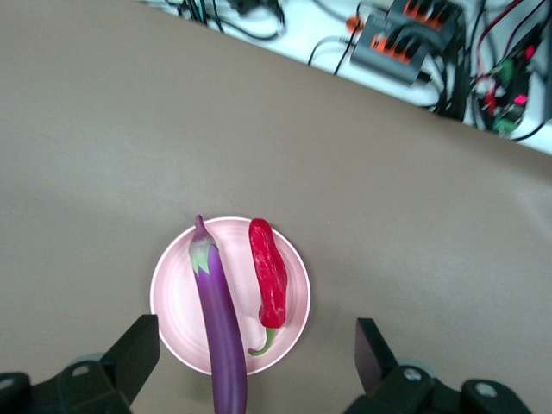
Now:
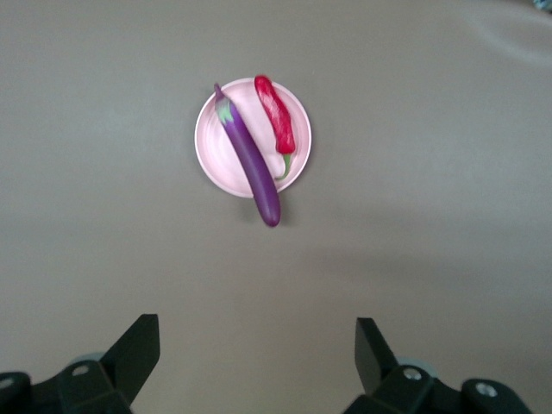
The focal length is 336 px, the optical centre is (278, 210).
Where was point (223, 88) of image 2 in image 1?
[208, 222]
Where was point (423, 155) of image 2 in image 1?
[450, 356]
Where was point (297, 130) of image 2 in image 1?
[293, 295]
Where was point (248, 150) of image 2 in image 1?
[220, 317]
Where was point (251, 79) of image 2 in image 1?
[246, 220]
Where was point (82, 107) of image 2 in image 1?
[17, 200]
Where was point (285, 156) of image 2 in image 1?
[269, 330]
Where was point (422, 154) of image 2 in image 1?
[449, 355]
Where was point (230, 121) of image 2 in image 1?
[205, 271]
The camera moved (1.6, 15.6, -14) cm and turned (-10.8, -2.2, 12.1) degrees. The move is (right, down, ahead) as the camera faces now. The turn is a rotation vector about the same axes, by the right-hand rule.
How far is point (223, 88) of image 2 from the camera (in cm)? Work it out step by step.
Same point in image 1: (208, 222)
Lens distortion: small
With the camera's turn undone = (208, 222) rotated by (10.8, 2.2, -12.1) degrees = (218, 172)
Parallax in y = 172 − 88 = 84 px
Pixels from centre = 172 − 210 = -38 px
Depth = (focal length × move down − pixels from centre × move ahead) / parallax = (336 × 15.6 − (-38) × (-14)) / 84 = (5241.6 − 532) / 84 = 4709.6 / 84 = 56.1 cm
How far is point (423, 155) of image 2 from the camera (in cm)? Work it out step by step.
Same point in image 1: (450, 356)
Lens distortion: small
With the camera's turn undone = (450, 356) rotated by (10.8, 2.2, -12.1) degrees = (477, 250)
Parallax in y = 250 − 155 = 95 px
Pixels from centre = 250 − 210 = 40 px
Depth = (focal length × move down − pixels from centre × move ahead) / parallax = (336 × 15.6 − 40 × (-14)) / 95 = (5241.6 − (-560)) / 95 = 5801.6 / 95 = 61.1 cm
